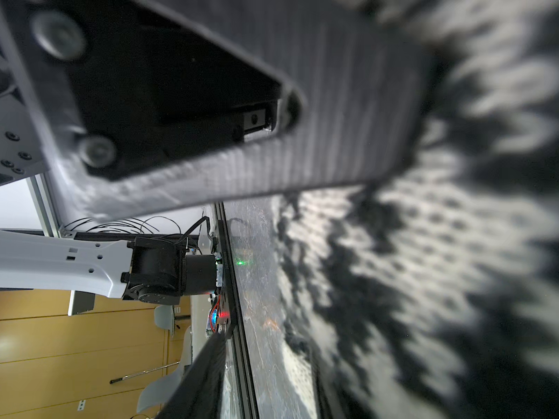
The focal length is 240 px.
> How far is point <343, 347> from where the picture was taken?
120 mm from the camera.
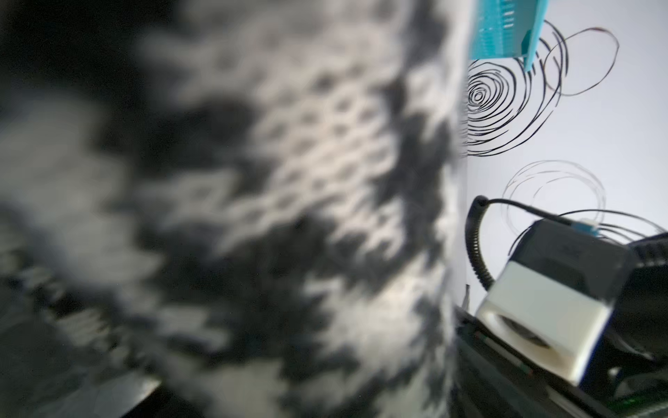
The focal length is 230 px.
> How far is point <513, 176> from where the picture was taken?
611 mm from the camera.
